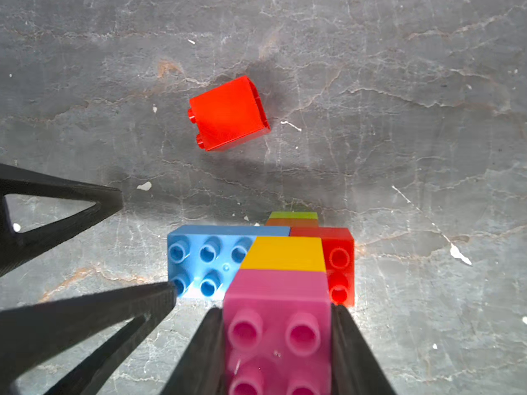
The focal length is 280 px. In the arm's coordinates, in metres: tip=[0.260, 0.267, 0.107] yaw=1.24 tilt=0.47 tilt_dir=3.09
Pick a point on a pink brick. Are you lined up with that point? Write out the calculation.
Pink brick: pixel (277, 305)
Where the gripper would land: (277, 321)
Gap right in the picture ≈ 0.002 m
Gap up in the picture ≈ 0.012 m
Picture right, in the arm's axes = (cos(yaw), sin(yaw)) = (cos(1.24), sin(1.24)) = (0.325, 0.946)
Picture up, in the arm's axes = (-sin(yaw), cos(yaw)) = (-0.946, 0.325)
Move = gap right × picture right + gap up × picture up = 0.002 × (0.325, 0.946) + 0.012 × (-0.946, 0.325) = (-0.011, 0.006) m
Goal = tip + move = (0.260, 0.267) + (-0.011, 0.006) = (0.249, 0.273) m
Distance to move = √((-0.011)² + 0.006²) = 0.013 m
Lined up (within 0.02 m)? 0.013 < 0.02, so yes
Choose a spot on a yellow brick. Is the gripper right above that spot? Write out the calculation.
Yellow brick: pixel (277, 253)
Where the gripper would land: (277, 321)
Gap right in the picture ≈ -0.003 m
Gap up in the picture ≈ 0.015 m
Picture right, in the arm's axes = (cos(yaw), sin(yaw)) = (cos(1.24), sin(1.24)) = (0.325, 0.946)
Picture up, in the arm's axes = (-sin(yaw), cos(yaw)) = (-0.946, 0.325)
Move = gap right × picture right + gap up × picture up = -0.003 × (0.325, 0.946) + 0.015 × (-0.946, 0.325) = (-0.015, 0.002) m
Goal = tip + move = (0.260, 0.267) + (-0.015, 0.002) = (0.245, 0.269) m
Distance to move = √((-0.015)² + 0.002²) = 0.015 m
Lined up (within 0.02 m)? 0.015 < 0.02, so yes
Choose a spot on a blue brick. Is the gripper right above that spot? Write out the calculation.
Blue brick: pixel (207, 250)
Where the gripper would land: (277, 321)
Gap right in the picture ≈ -0.042 m
Gap up in the picture ≈ 0.007 m
Picture right, in the arm's axes = (cos(yaw), sin(yaw)) = (cos(1.24), sin(1.24)) = (0.325, 0.946)
Picture up, in the arm's axes = (-sin(yaw), cos(yaw)) = (-0.946, 0.325)
Move = gap right × picture right + gap up × picture up = -0.042 × (0.325, 0.946) + 0.007 × (-0.946, 0.325) = (-0.020, -0.037) m
Goal = tip + move = (0.260, 0.267) + (-0.020, -0.037) = (0.240, 0.230) m
Distance to move = √((-0.020)² + (-0.037)²) = 0.042 m
Lined up (within 0.02 m)? 0.042 ≥ 0.02, so no
